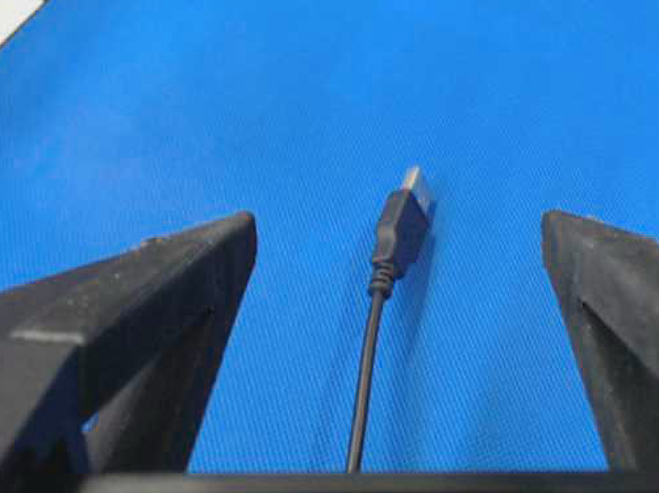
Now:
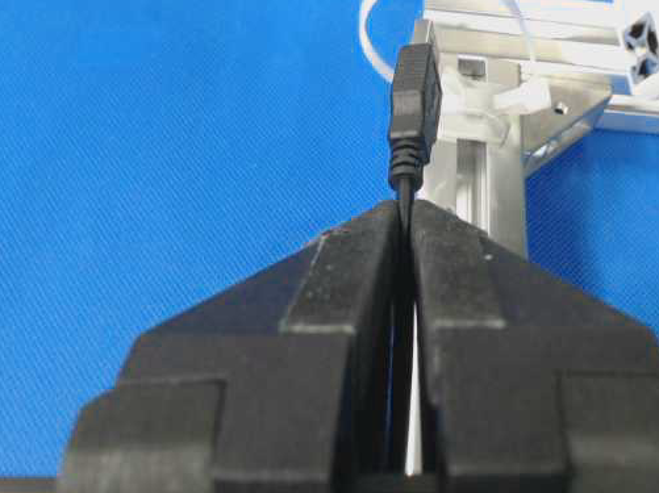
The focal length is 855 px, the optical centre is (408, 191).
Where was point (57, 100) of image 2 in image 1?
[624, 80]
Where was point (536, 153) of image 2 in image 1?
out of view
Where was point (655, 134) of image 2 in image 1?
out of view
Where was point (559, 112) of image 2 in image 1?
out of view
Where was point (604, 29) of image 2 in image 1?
out of view
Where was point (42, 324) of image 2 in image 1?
hidden
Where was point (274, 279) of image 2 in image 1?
on the gripper
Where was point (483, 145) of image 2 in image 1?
out of view
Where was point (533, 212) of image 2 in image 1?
out of view
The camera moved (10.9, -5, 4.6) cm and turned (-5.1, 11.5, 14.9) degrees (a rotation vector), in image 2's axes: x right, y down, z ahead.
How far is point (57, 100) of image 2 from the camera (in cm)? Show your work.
Same point in image 1: (624, 80)
Lens distortion: small
With the camera's turn undone = (624, 80) rotated by (5.1, -11.5, -14.9) degrees = (407, -24)
Disparity in x = 407 − 57 = 350 px
Pixels from centre = 407 − 408 = -1 px
Depth = (focal length × move right − pixels from centre × move ahead) / disparity = (855 × 10.9 − (-1) × 4.6) / 350 = (9319.5 − (-4.6)) / 350 = 9324.1 / 350 = 26.6 cm
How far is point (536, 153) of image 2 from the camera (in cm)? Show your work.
Same point in image 1: out of view, so can't triangulate
Depth by eye ≈ 24.4 cm
